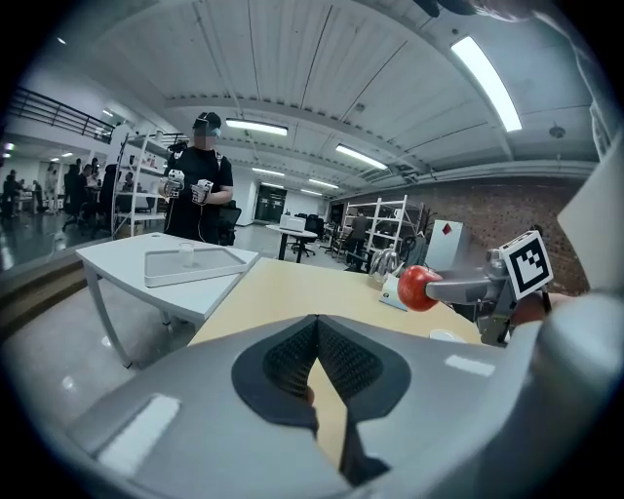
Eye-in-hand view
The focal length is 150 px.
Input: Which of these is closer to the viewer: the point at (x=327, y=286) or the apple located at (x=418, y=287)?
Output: apple located at (x=418, y=287)
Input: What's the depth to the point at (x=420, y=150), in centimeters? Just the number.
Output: 223.7
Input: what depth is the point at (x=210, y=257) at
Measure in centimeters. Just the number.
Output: 57.6
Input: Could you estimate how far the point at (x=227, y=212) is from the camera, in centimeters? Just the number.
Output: 228.1
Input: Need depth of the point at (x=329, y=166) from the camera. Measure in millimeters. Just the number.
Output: 4072
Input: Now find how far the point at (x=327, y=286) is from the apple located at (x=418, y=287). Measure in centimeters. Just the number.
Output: 46.0
